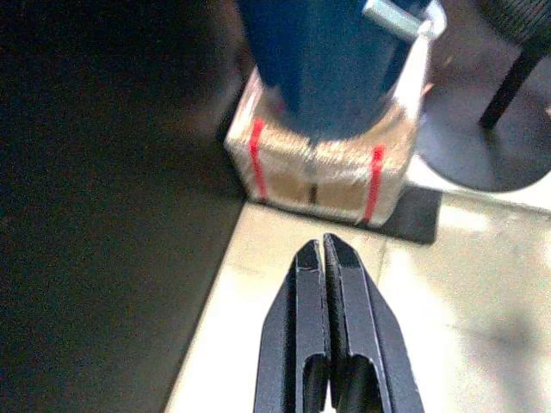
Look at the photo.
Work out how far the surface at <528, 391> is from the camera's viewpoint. Around 661 millimetres.
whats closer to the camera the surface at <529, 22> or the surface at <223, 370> The surface at <529, 22>.
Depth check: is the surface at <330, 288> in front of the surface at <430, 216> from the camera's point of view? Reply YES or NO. YES.
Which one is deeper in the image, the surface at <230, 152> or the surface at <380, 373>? That's the surface at <230, 152>.
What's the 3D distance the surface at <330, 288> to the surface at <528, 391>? About 805 millimetres apart.
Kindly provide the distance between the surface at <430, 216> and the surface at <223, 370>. Estimated: 557 millimetres.
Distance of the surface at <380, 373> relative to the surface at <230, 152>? Straight line: 638 millimetres.
